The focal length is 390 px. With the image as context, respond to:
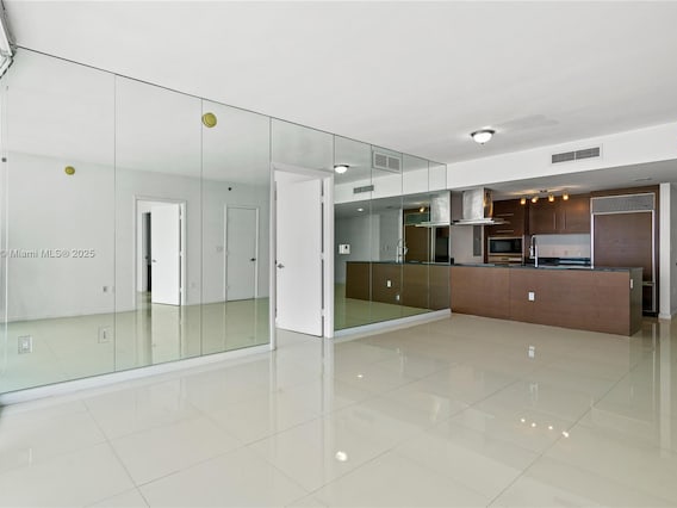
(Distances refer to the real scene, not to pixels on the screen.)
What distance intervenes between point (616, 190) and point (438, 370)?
21.1 ft

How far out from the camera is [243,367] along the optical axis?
160 inches

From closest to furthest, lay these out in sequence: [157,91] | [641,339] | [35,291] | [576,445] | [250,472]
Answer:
1. [250,472]
2. [576,445]
3. [35,291]
4. [157,91]
5. [641,339]

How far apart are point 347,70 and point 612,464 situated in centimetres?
345

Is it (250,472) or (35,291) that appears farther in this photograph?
(35,291)

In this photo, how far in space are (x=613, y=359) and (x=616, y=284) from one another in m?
1.80

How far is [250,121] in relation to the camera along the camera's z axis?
179 inches

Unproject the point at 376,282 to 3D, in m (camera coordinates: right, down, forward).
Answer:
(0.58, 0.44, 6.08)

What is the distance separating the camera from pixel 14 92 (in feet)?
9.85

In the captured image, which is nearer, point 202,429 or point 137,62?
point 202,429

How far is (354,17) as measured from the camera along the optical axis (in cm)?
271

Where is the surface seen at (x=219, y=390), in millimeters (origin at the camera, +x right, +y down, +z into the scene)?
(-1051, 1205, 3389)

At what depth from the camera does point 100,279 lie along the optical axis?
345 centimetres

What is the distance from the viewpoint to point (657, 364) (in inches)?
172

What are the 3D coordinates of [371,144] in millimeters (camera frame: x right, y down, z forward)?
(499, -1691, 6045)

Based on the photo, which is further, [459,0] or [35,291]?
[35,291]

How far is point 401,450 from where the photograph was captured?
7.89ft

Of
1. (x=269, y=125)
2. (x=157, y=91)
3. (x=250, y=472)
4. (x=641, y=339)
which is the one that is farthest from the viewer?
(x=641, y=339)

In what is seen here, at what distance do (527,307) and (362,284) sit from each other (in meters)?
2.98

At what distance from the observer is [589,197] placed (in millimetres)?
8316

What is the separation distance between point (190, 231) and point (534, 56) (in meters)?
3.62

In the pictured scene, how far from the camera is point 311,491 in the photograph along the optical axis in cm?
198

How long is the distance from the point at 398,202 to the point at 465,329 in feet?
7.60
